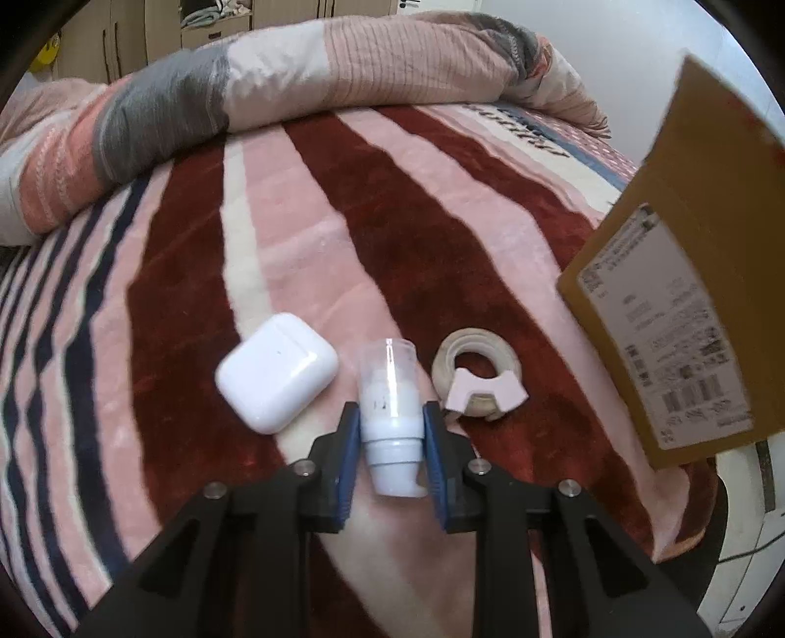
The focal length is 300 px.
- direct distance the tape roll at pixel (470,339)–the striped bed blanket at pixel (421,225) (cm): 9.0
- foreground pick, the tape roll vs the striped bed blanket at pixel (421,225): tape roll
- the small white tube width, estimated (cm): 2.3
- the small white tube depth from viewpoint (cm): 11.0
